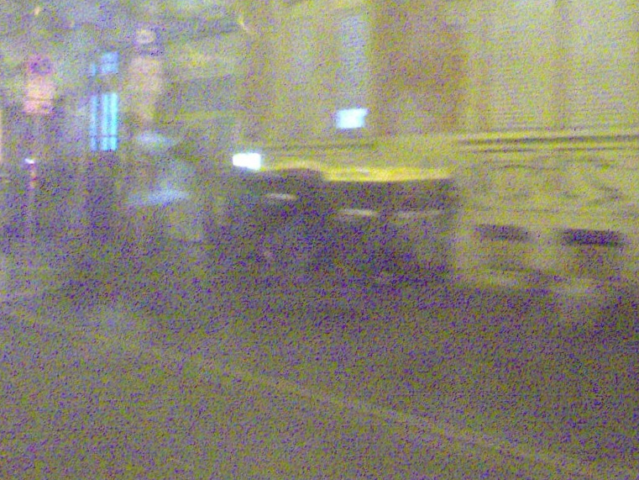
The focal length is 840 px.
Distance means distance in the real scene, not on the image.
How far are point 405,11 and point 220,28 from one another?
17.6ft

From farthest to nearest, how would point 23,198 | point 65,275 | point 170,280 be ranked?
point 23,198
point 65,275
point 170,280

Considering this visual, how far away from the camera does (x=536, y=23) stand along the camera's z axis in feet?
29.3

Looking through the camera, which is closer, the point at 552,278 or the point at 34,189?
the point at 552,278

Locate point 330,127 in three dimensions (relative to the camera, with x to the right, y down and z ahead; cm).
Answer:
(17, -154, 1189)

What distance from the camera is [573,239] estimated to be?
853 cm

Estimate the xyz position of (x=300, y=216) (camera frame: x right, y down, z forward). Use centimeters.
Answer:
(-21, -31, 1116)

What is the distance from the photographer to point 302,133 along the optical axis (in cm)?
1251

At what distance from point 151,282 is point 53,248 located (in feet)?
15.4

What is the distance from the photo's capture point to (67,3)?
1652cm

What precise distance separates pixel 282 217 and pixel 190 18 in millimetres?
4715

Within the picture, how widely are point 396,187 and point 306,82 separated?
3961mm

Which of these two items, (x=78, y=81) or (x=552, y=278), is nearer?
(x=552, y=278)

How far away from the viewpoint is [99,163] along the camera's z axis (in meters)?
17.7

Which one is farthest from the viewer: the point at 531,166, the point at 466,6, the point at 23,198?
the point at 23,198

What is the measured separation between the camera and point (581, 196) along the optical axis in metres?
8.35

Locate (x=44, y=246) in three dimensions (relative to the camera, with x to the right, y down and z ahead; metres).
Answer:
(-4.99, 0.06, 16.85)

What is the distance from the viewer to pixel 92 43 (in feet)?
56.4

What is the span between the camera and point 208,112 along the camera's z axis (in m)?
12.2

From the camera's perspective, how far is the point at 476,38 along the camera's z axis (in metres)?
9.40

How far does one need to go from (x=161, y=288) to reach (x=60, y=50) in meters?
9.75

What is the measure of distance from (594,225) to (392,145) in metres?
3.32

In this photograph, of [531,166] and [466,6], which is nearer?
[531,166]
